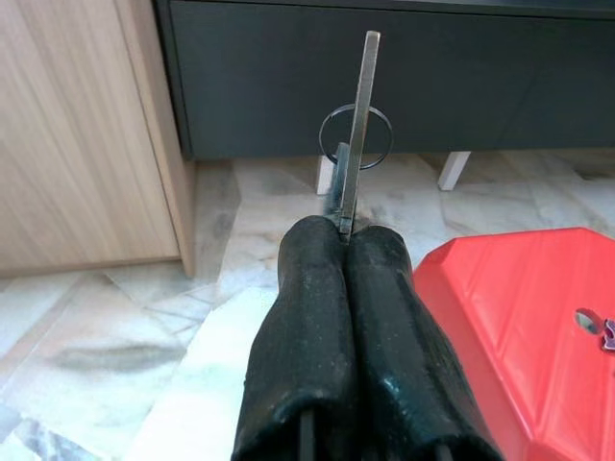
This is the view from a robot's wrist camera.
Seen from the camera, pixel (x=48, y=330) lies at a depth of 780 mm.
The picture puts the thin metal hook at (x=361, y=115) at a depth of 115 mm.
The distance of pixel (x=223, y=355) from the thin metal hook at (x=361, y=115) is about 750 mm.
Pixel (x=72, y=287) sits 846 mm from the camera.
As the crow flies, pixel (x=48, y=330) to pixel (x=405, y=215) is 890 mm.
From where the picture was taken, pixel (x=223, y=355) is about 781 mm away.
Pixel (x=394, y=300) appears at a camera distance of 66 mm.
